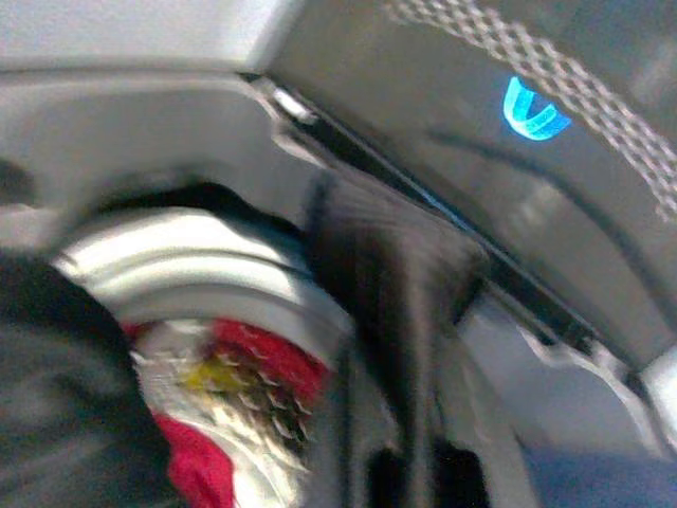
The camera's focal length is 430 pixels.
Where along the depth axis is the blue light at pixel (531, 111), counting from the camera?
about 33 centimeters
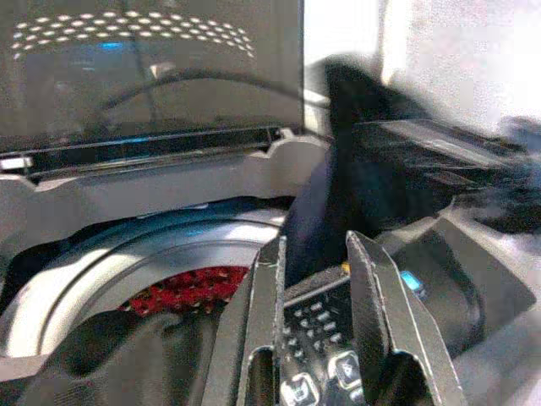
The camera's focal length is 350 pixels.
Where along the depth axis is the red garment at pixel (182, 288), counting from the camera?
about 59 centimeters
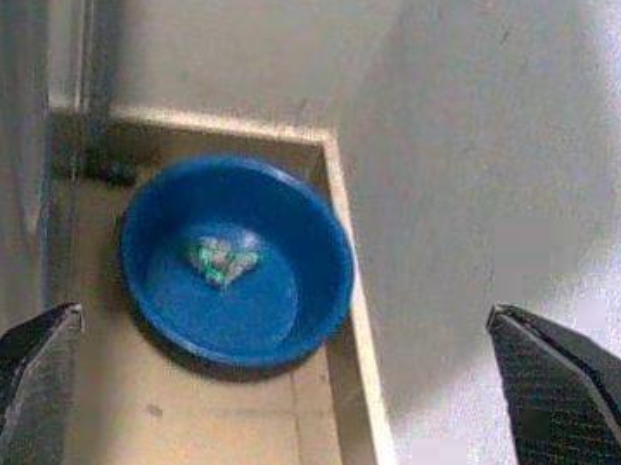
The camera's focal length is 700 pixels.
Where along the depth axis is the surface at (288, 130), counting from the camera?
about 91 centimeters
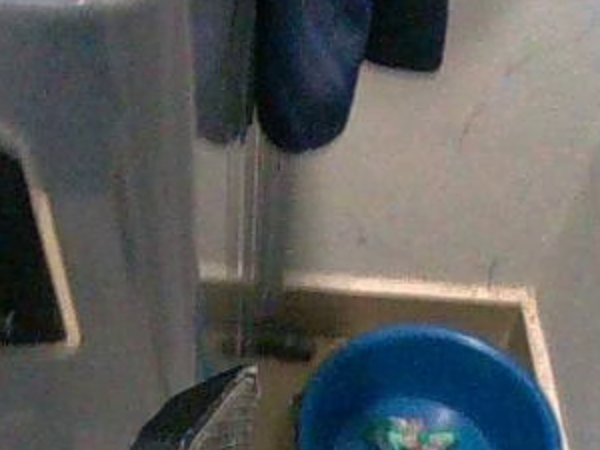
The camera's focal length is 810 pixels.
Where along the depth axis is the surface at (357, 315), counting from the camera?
about 92 centimeters
